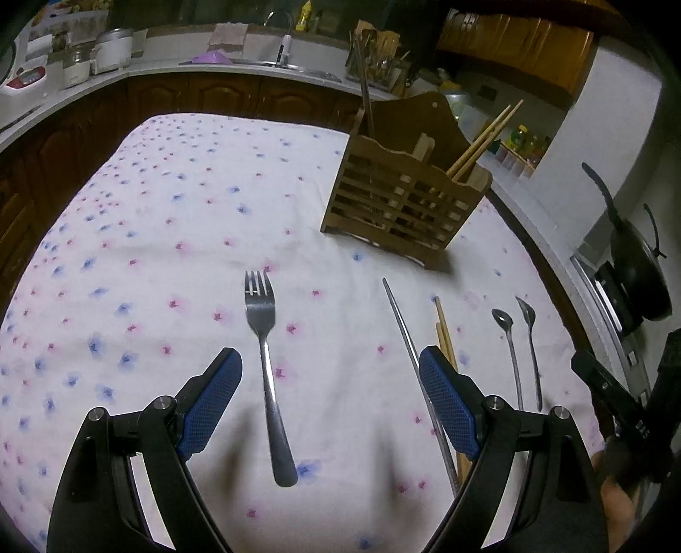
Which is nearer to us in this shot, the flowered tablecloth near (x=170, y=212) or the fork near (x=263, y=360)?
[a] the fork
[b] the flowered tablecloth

[a] the fork

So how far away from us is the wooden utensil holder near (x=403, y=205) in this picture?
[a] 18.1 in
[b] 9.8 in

[b] 9.8 in

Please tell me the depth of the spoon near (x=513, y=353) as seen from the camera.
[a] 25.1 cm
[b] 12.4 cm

[a] 25.1 cm

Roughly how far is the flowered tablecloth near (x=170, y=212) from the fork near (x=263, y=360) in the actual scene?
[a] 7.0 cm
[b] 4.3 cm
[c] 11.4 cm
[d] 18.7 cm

[d] 18.7 cm

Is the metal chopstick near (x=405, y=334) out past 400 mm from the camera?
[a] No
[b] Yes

[a] No

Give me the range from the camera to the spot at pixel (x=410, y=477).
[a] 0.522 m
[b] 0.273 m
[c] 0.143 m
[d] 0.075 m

[c] 0.143 m

